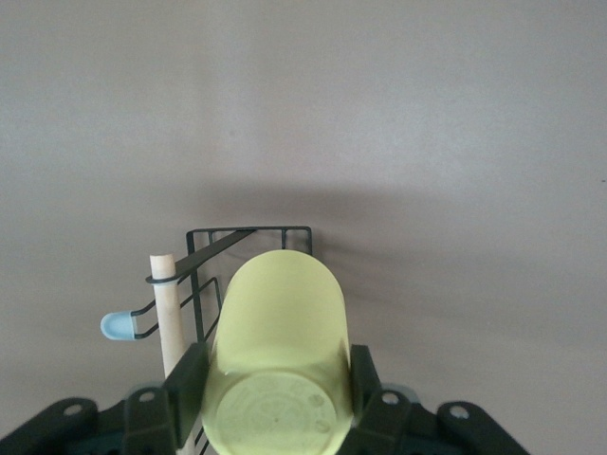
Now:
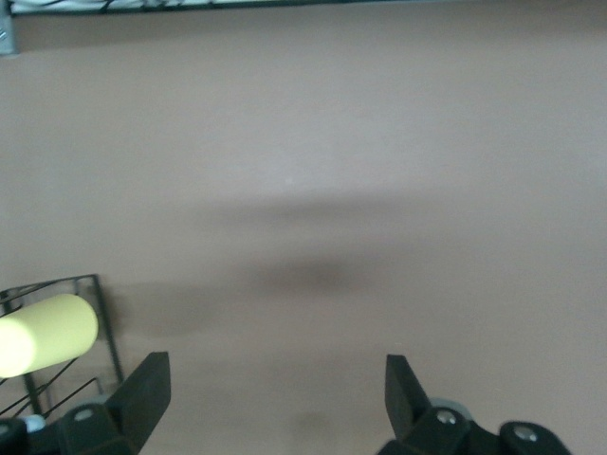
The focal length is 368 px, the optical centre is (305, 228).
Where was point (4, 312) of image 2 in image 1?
[185, 257]
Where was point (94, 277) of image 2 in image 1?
[307, 229]
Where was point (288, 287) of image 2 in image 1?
[574, 283]
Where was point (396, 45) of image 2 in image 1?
out of view
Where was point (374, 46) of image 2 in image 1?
out of view
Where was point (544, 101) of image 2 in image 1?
out of view
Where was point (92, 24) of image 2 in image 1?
out of view
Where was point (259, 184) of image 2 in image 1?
[570, 132]
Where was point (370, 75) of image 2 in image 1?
out of view
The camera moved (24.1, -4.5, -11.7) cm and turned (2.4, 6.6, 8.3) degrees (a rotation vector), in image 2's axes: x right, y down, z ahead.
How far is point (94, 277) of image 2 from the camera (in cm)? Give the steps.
Match in image 1: (307, 229)
Lens distortion: small
Without the rotation = (307, 229) rotated by (-2.4, -6.6, -8.3) degrees = (266, 247)
Disparity in x = 266 - 94 = 172 px
Pixels from centre = 266 - 305 = -39 px
Depth = (focal length * move right - pixels from centre * move ahead) / disparity = (368 * 24.1 - (-39) * (-11.7)) / 172 = (8868.8 - 456.3) / 172 = 8412.5 / 172 = 48.9 cm
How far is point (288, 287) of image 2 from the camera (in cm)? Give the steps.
Match in image 1: (574, 283)
Lens distortion: small
Without the rotation = (574, 283) rotated by (-2.4, -6.6, -8.3) degrees = (521, 260)
Disparity in x = 521 - 288 = 233 px
Pixels from centre = 521 - 305 = 216 px
Depth = (focal length * move right - pixels from centre * move ahead) / disparity = (368 * 24.1 - 216 * (-11.7)) / 233 = (8868.8 - (-2527.2)) / 233 = 11396 / 233 = 48.9 cm
